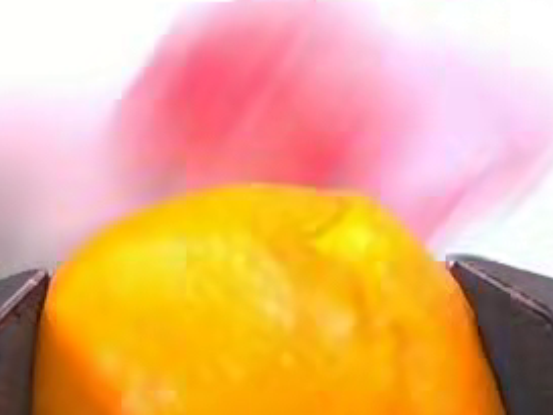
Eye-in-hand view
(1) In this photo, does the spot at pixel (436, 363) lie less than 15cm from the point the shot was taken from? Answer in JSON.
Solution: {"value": true}
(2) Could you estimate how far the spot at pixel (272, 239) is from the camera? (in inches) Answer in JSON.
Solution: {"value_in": 3.4}
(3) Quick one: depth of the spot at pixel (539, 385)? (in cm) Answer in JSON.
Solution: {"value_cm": 7.7}
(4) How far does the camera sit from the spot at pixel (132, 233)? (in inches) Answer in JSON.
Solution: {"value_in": 3.5}
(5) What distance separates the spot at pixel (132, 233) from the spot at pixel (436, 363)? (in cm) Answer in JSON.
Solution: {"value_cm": 3.5}
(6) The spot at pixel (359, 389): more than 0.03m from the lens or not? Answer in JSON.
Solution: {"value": true}
